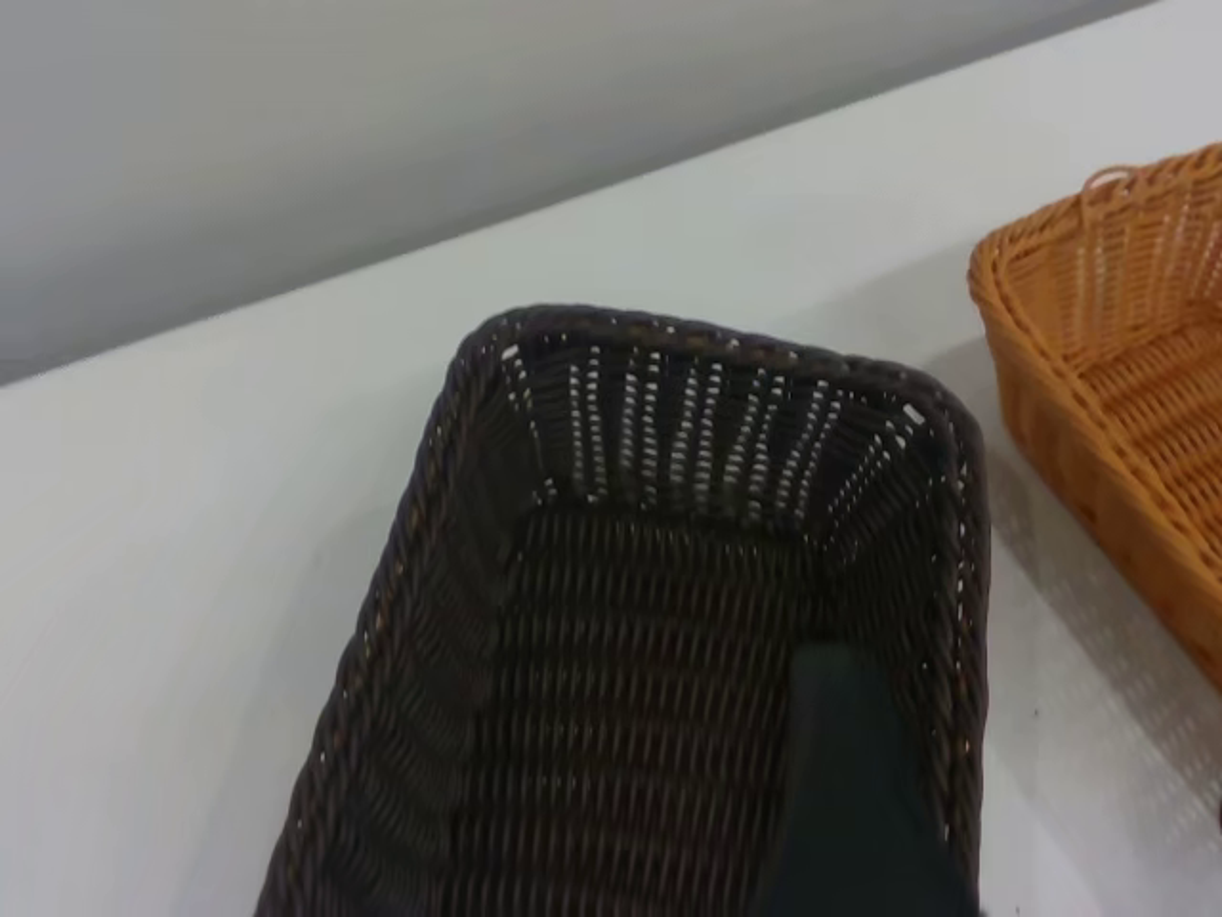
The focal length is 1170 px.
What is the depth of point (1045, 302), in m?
0.549
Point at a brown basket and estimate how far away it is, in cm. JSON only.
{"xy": [652, 505], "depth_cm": 52.8}
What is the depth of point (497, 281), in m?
0.625
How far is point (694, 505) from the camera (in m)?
0.527
